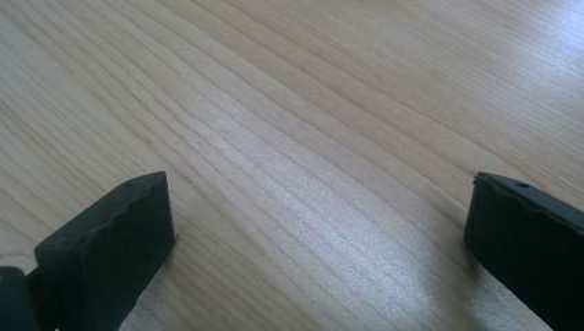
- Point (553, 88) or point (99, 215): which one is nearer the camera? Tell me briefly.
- Comparing how far point (553, 88) and point (99, 215) are from the camera, the nearer is point (99, 215).
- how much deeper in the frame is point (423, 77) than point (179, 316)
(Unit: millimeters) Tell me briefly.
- The extra depth of point (423, 77) over point (179, 316) is 39 mm.
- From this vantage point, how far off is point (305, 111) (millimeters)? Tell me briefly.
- The distance between the lens and point (305, 111) is 118 mm.
